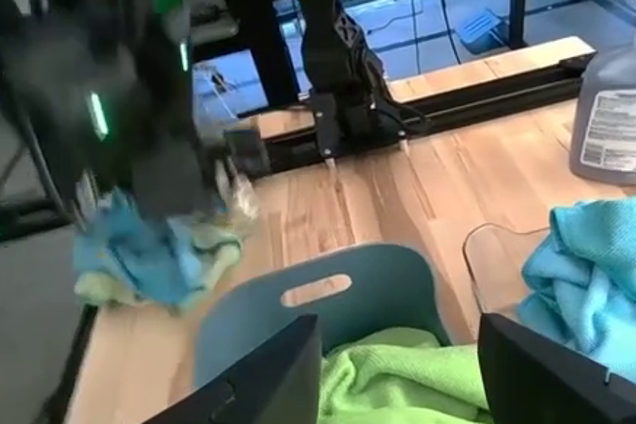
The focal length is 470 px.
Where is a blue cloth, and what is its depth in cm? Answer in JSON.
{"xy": [136, 249], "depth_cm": 52.3}
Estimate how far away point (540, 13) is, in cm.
286.2
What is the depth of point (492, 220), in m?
0.545
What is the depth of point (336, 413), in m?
0.292
